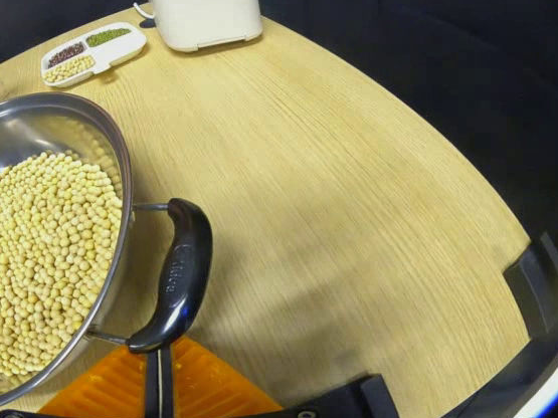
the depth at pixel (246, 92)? 28.8 centimeters.
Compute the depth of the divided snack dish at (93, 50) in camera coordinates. 33.2 centimeters.
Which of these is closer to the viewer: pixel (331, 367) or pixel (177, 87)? Pixel (331, 367).
